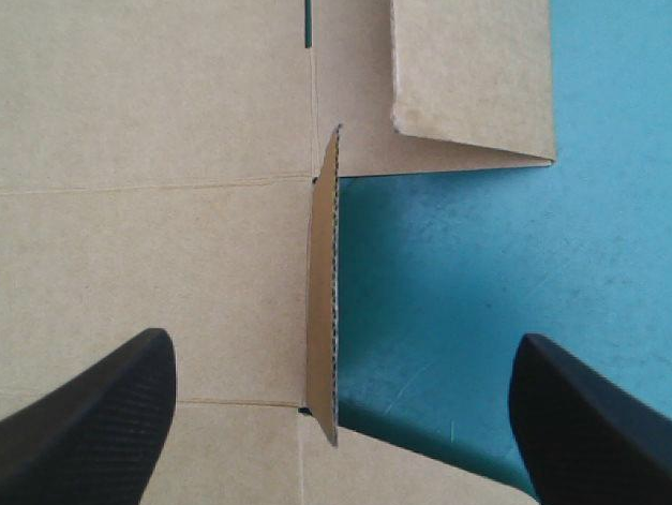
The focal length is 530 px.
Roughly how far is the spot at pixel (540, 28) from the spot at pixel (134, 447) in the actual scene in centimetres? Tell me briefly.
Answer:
roughly 20.8 centimeters
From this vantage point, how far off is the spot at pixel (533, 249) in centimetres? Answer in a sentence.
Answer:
It's roughly 21.6 centimeters from the lens.
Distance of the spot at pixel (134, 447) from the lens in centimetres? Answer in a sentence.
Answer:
The camera is 10.3 centimeters from the spot at pixel (134, 447).
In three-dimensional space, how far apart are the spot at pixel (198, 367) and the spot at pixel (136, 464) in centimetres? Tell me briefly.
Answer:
About 14.3 centimeters.
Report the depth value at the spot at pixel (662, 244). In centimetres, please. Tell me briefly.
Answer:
Around 20.6 centimeters.
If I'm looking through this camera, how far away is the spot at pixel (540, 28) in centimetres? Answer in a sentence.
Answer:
The spot at pixel (540, 28) sits about 21.3 centimeters away.
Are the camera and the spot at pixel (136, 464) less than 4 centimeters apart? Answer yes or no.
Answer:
No
